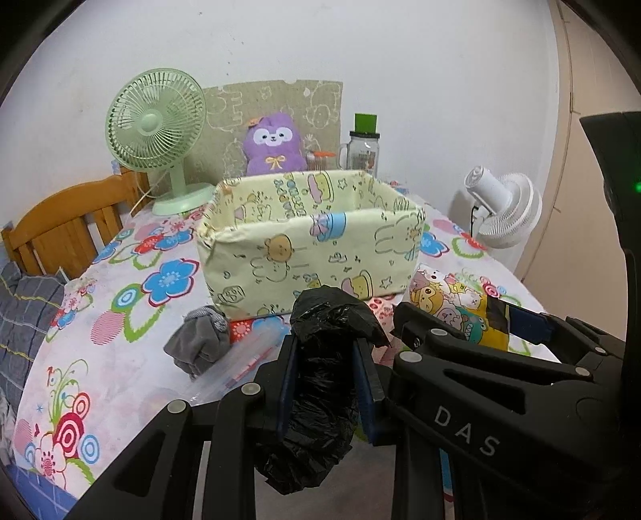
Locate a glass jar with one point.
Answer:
(363, 148)

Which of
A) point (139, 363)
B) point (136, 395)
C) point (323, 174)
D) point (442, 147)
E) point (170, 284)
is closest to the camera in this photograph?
point (136, 395)

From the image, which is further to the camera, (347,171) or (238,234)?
(347,171)

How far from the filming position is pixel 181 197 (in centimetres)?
47.4

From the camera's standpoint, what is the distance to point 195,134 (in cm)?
36.8

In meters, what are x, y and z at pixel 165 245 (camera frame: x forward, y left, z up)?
(0.342, 0.258, 0.055)

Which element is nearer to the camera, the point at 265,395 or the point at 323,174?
the point at 265,395

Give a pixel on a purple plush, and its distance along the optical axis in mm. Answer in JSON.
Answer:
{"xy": [275, 144], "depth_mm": 485}

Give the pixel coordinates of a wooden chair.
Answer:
(64, 228)

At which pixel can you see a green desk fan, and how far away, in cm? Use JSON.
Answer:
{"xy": [156, 136], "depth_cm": 31.5}

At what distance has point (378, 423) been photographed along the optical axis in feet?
0.200

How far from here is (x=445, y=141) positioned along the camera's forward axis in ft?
2.108

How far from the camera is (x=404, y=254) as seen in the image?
8.76 inches

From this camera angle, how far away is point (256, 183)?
282mm

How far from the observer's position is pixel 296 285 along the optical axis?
20.8cm

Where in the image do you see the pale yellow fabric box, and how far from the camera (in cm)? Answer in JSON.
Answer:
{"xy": [313, 248], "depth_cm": 18.8}

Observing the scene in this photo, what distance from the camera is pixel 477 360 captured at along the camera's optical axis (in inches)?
2.55

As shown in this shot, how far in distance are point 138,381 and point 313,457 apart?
0.594ft

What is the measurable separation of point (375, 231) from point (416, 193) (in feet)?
2.166

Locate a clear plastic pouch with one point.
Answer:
[240,368]

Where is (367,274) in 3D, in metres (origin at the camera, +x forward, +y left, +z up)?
(0.222, -0.040, 0.004)

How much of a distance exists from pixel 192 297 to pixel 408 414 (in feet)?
0.848

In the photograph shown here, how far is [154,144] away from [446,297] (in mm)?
501
